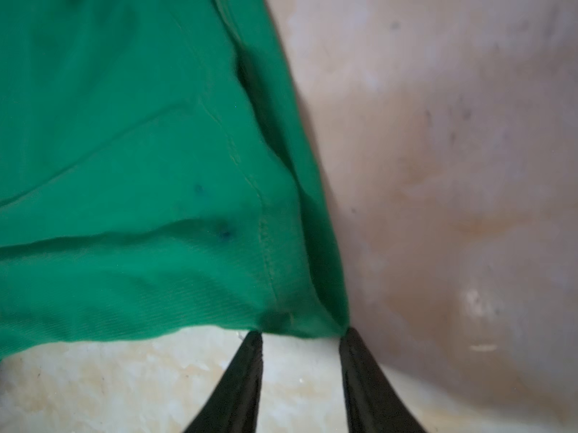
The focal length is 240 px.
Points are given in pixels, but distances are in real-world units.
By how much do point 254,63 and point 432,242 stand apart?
8.5cm

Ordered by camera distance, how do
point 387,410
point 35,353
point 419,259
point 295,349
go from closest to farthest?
1. point 387,410
2. point 419,259
3. point 295,349
4. point 35,353

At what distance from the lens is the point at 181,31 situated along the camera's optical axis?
9.2 cm

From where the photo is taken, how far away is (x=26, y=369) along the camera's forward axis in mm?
217

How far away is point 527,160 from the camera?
0.07 metres

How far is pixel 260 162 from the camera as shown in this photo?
0.306ft

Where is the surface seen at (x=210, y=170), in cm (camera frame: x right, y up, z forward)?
(-3.2, 1.8, 10.0)

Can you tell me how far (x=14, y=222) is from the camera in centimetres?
15.8

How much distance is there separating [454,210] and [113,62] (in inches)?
5.74

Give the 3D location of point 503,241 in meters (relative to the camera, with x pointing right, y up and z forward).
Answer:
(0.066, -0.007, 0.072)

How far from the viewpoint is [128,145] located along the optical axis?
0.11 meters

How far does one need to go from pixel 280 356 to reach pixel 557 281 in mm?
103

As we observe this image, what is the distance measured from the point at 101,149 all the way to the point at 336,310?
5.02 inches

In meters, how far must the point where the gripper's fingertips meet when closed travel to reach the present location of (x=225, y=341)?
0.05

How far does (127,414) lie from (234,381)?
0.531ft

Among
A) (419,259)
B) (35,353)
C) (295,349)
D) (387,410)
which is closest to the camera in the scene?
(387,410)

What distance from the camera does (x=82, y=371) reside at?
0.18 metres

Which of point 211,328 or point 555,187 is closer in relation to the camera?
point 555,187

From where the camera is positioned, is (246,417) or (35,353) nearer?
(246,417)

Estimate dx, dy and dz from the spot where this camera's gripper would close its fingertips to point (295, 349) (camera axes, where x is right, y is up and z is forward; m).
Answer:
(-0.001, -0.006, 0.013)

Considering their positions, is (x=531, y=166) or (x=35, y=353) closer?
(x=531, y=166)

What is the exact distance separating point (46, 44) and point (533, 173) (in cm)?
20.2

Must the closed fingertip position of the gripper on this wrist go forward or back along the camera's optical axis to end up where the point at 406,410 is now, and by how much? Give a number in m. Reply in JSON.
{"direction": "back", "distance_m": 0.037}

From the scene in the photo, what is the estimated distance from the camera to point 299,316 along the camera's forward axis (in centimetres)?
10.1

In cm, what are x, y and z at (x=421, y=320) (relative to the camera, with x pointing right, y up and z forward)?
(4.8, -3.5, 8.6)

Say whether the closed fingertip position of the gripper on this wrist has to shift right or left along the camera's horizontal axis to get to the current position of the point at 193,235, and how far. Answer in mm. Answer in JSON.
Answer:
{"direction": "left", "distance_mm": 45}

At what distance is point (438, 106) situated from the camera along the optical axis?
71 mm
